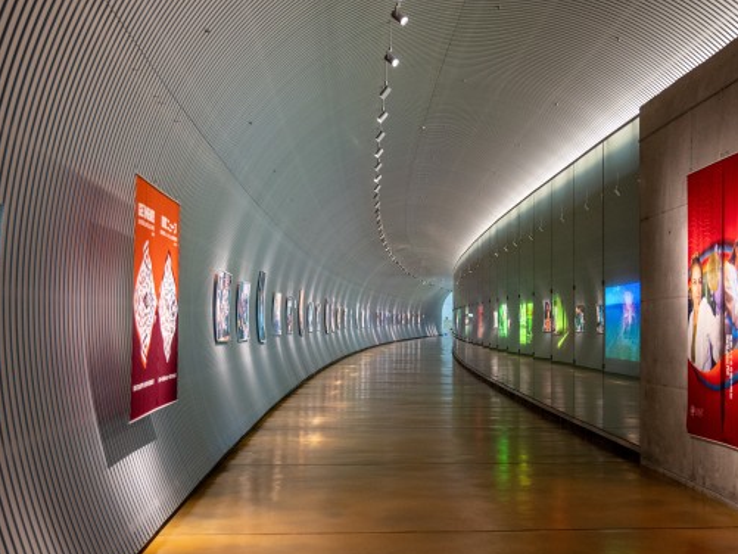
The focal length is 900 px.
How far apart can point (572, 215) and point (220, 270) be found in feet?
30.6

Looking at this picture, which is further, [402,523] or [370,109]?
[370,109]

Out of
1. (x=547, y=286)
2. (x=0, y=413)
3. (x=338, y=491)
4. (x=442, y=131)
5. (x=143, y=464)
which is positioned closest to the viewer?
(x=0, y=413)

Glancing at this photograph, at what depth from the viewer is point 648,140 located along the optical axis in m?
11.6

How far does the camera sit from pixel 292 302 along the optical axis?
986 inches

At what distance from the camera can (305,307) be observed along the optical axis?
93.6 ft

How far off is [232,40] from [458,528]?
543 cm

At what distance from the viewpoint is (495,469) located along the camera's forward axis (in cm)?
1133

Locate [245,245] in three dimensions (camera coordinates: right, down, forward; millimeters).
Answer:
(-2201, -564, 16254)

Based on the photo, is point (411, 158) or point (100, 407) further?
point (411, 158)

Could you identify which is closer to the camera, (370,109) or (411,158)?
(370,109)

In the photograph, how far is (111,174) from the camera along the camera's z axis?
24.3 ft

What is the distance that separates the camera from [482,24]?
12.3 meters

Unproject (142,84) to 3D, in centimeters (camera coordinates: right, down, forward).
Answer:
(-192, -163, 779)

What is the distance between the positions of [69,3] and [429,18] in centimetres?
706

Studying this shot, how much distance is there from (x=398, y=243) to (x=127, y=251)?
3362cm

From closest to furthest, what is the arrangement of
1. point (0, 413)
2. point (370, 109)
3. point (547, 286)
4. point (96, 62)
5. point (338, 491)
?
point (0, 413), point (96, 62), point (338, 491), point (370, 109), point (547, 286)

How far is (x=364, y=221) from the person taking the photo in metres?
30.3

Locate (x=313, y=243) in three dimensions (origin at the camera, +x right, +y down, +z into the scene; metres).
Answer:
(-1.63, -0.97, 26.53)

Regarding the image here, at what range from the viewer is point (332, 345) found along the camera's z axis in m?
37.3

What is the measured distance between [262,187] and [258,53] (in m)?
5.30

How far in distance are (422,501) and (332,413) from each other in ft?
29.2

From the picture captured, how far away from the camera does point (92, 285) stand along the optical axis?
23.0 feet
